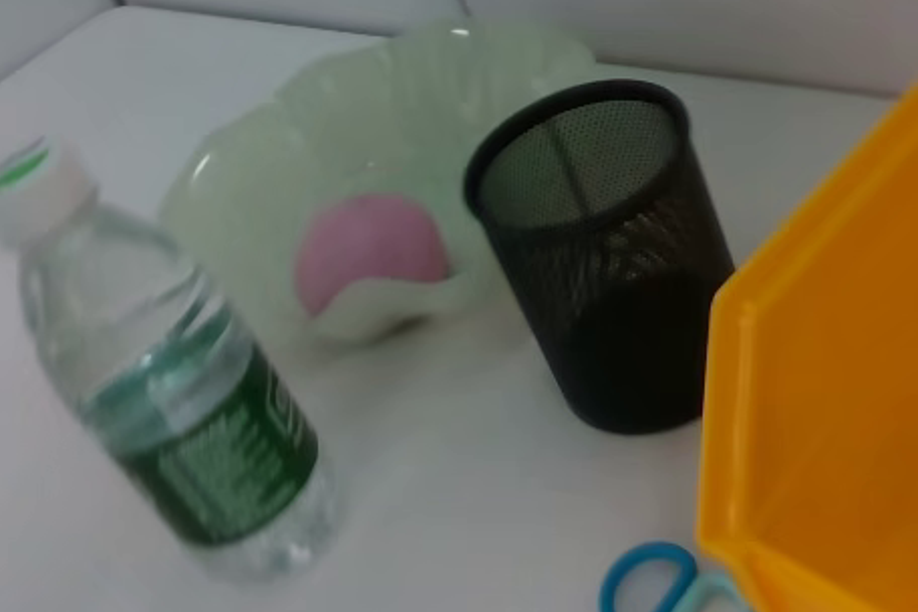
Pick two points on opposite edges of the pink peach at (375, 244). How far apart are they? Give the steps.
True span ≈ 6.2 cm
Edges: (295, 267), (437, 228)
Apparent span = √((437 - 295)² + (267 - 228)²) = 147 px
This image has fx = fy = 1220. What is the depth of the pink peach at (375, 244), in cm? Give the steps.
Depth = focal length · true span / apparent span = 1220 · 6.2 / 147 = 51.5 cm
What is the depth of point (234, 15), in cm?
89.0
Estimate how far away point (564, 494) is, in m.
0.437
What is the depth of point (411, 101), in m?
0.650
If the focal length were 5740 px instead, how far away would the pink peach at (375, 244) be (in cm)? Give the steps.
Depth = focal length · true span / apparent span = 5740 · 6.2 / 147 = 242.1 cm
